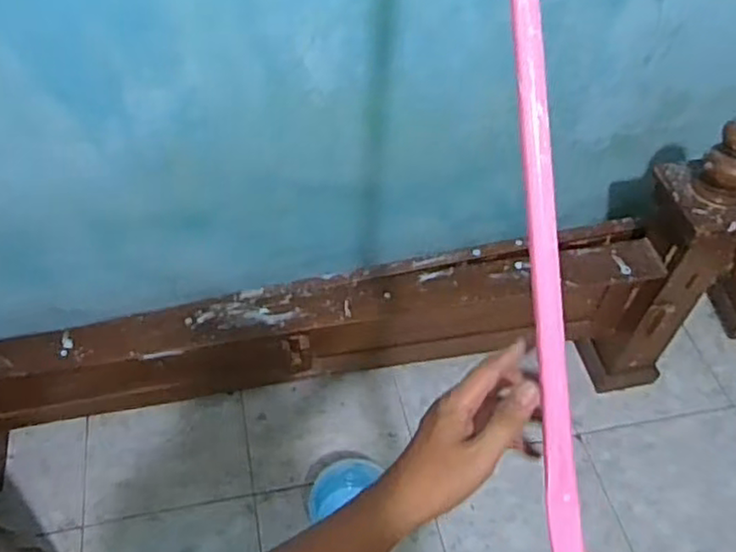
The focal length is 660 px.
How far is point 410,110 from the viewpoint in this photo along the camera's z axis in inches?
48.67

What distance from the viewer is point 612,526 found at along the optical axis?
150.9 centimetres

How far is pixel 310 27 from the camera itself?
3.409ft

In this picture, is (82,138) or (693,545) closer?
(82,138)

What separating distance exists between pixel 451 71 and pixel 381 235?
44.4 centimetres

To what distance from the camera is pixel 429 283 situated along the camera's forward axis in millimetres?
1333

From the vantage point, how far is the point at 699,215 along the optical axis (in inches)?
48.97

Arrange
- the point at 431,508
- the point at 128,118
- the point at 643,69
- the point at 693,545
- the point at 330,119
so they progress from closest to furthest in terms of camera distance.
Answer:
the point at 431,508
the point at 128,118
the point at 330,119
the point at 643,69
the point at 693,545

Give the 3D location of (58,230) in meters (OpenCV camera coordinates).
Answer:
(-0.637, -0.094, 1.290)

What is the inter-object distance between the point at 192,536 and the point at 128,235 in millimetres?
695

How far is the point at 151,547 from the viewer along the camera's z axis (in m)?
1.47

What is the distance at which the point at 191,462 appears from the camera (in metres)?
1.58

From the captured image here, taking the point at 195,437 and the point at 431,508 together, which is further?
the point at 195,437

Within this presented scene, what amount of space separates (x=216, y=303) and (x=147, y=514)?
0.58 m

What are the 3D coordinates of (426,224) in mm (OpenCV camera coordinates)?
(126, -119, 1495)

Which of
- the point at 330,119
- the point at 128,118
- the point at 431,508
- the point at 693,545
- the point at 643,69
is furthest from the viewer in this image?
the point at 693,545

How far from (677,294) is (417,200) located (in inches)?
21.82

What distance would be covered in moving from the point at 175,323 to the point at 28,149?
43.1 centimetres

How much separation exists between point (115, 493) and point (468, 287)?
0.95m

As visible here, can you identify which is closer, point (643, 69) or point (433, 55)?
point (433, 55)

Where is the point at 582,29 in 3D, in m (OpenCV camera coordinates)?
(0.382, -0.445, 1.202)

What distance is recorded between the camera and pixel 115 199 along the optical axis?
4.031ft

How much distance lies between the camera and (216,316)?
1.27 metres
